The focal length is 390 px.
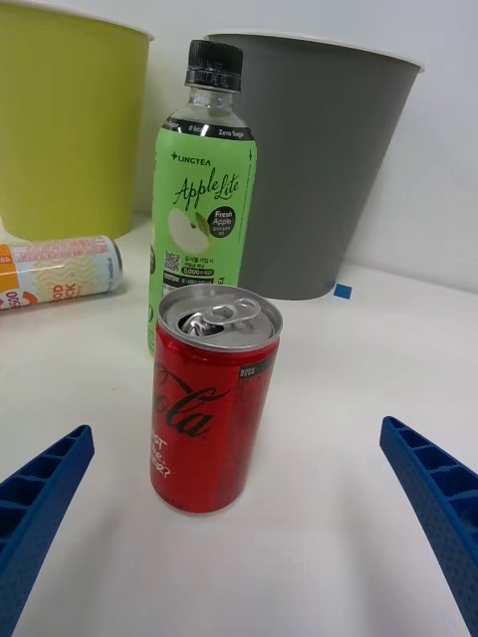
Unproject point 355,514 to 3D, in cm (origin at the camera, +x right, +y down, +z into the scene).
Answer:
(6.3, 10.5, 20.9)

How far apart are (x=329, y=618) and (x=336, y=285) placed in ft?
1.182

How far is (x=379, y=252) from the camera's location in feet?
1.757

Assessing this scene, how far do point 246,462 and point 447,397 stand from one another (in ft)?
0.664

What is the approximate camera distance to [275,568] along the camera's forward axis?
0.179m

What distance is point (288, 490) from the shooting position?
0.216m

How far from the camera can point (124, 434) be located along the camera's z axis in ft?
0.763

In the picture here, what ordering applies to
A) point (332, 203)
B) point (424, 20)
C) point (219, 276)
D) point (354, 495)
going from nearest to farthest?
point (354, 495) → point (219, 276) → point (332, 203) → point (424, 20)

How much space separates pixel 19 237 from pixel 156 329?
39.8cm

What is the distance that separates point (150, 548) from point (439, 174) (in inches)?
19.66

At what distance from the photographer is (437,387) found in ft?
1.053

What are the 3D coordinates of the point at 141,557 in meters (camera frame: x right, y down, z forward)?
(-0.043, 0.107, 0.174)

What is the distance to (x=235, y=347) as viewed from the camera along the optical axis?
142 millimetres

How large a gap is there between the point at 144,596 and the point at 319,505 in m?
0.098

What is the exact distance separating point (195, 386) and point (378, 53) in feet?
0.966

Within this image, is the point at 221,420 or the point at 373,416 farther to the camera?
the point at 373,416

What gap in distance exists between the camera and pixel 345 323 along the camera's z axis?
0.394m

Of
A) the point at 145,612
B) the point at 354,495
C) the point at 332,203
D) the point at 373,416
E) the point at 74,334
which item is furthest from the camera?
the point at 332,203

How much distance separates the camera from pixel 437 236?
50.5cm

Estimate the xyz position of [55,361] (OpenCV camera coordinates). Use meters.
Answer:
(-0.131, 0.031, 0.279)

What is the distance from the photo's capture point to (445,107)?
1.450 ft

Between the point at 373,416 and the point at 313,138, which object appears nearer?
the point at 373,416

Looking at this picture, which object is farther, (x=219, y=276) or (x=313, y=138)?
(x=313, y=138)
